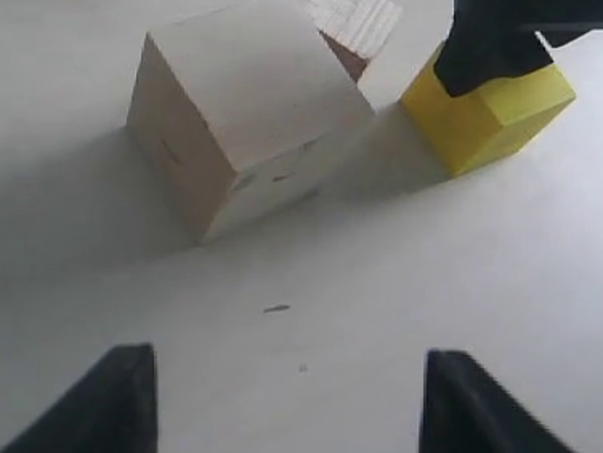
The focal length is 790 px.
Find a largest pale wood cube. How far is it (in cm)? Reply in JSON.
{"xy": [246, 110], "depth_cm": 34.6}
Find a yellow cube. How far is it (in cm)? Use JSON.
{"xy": [477, 127], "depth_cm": 43.2}
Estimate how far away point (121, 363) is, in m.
0.106
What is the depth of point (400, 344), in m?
0.404
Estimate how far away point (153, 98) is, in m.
0.373
